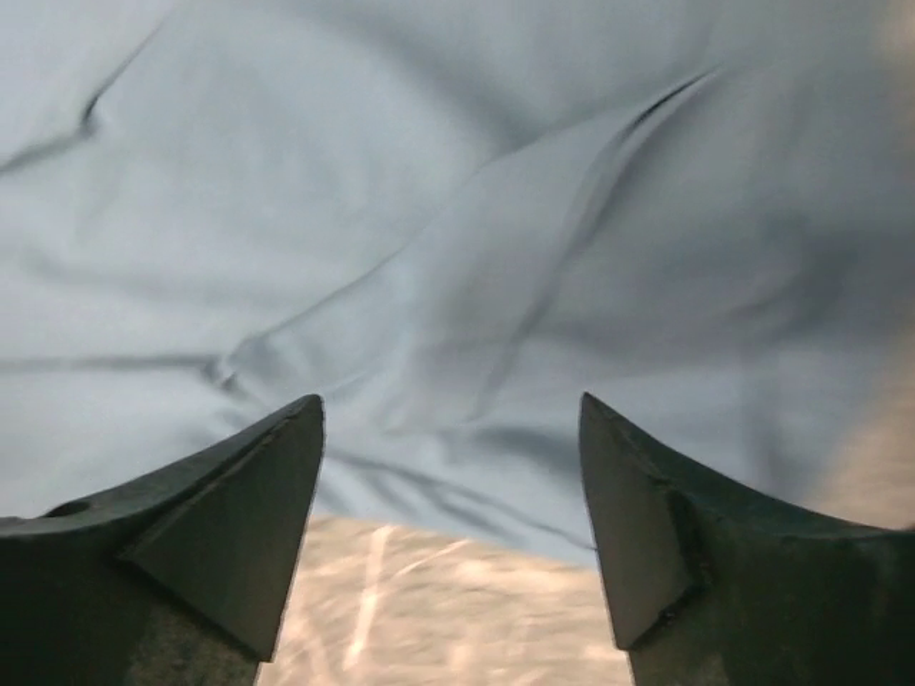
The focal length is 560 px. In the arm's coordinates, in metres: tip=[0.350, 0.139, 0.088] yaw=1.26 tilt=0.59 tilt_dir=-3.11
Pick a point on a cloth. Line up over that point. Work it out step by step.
Cloth: pixel (446, 217)
Spot straight below the gripper: (499, 330)
Offset right in the picture ≈ -0.020 m
Offset up in the picture ≈ 0.042 m
Picture right, in the arm's axes = (cos(yaw), sin(yaw)) = (cos(1.26), sin(1.26)) = (0.306, 0.952)
Picture up, in the arm's axes = (-sin(yaw), cos(yaw)) = (-0.952, 0.306)
Move = offset right · picture right + offset up · picture up = -0.020 · (0.306, 0.952) + 0.042 · (-0.952, 0.306) = (-0.046, -0.006) m
Target = tip + move = (0.350, 0.139) + (-0.046, -0.006) = (0.304, 0.133) m
Distance to move = √((-0.046)² + (-0.006)²) = 0.046 m
Lined up before moving (within 0.02 m)? 0.046 ≥ 0.02, so no
